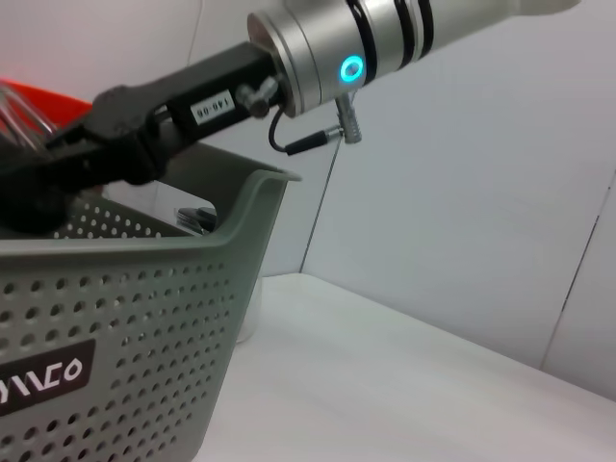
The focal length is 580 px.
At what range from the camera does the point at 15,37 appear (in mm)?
441

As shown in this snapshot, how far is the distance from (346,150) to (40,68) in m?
0.553

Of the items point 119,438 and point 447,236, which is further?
point 447,236

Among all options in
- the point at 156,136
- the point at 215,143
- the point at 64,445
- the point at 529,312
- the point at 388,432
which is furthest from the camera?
the point at 529,312

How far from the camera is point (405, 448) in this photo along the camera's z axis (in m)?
0.482

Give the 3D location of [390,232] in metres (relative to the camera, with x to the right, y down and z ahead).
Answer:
(0.139, -0.004, 0.918)

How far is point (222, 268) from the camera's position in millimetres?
309

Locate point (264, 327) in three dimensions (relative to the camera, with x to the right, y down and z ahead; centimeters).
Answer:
(-4.3, 10.5, 66.5)

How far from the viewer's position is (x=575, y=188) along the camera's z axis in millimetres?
802

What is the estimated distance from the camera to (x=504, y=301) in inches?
33.37

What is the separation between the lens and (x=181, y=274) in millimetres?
277

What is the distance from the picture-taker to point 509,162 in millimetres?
837

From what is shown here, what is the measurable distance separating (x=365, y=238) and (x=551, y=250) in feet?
0.893

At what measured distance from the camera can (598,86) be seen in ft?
2.574

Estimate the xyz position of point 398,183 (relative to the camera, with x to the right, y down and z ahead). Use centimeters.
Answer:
(15.0, -8.0, 90.9)

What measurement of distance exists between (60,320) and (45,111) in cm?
28.3

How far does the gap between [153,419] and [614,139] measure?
0.718 metres

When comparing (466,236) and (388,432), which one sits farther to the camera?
(466,236)

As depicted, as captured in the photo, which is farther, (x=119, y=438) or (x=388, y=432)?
(x=388, y=432)

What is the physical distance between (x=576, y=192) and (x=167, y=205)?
21.34 inches

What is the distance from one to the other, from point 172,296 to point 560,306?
0.685m

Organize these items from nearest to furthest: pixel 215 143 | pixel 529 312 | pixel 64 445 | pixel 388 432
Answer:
pixel 64 445, pixel 388 432, pixel 215 143, pixel 529 312

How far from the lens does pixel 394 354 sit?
0.702 metres
